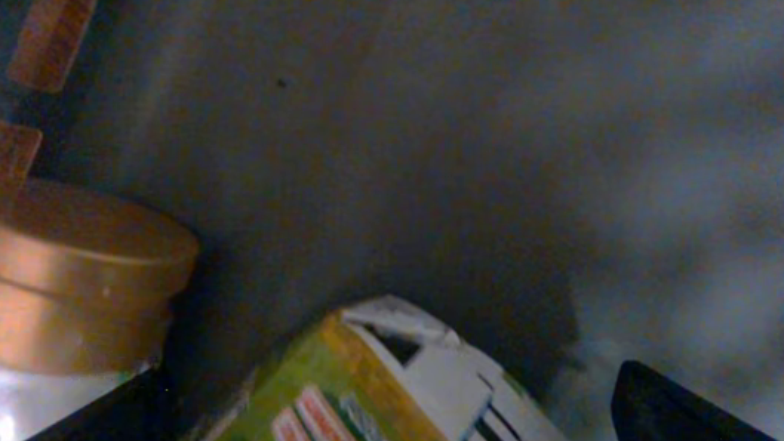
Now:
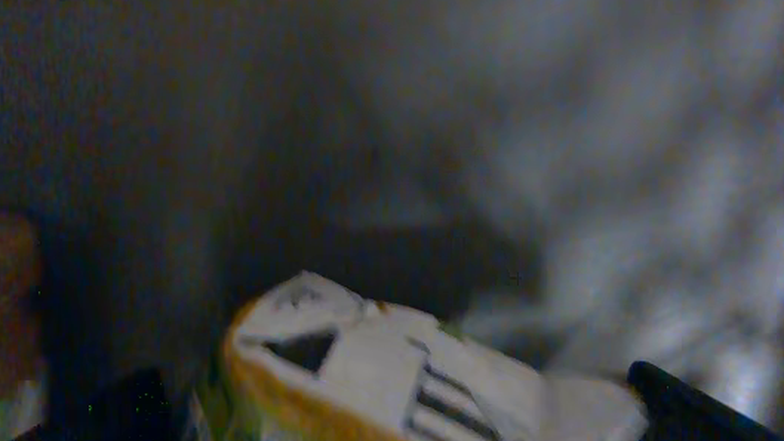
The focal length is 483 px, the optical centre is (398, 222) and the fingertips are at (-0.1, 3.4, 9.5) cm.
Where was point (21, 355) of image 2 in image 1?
[148, 341]
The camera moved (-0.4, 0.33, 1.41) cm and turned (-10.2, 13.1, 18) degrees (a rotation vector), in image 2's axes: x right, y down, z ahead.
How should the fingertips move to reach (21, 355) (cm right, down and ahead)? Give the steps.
Same point in image 1: (148, 341)
Lens distortion: small, but there's too little parallax to triangulate reliably
Estimated depth ~ 9.3 cm
Right of the camera = (x - centre x) * depth / focal length = (21 - 398) * 9.3 / 483 = -7.3 cm
Down from the camera = (y - centre y) * depth / focal length = (355 - 222) * 9.3 / 483 = 2.6 cm
Offset = (right, down, depth) - fingertips = (-7.3, 2.6, 9.3) - (-0.1, 3.4, 9.5) = (-7.2, -0.8, -0.2) cm
Would closing now pinch that exact spot? no
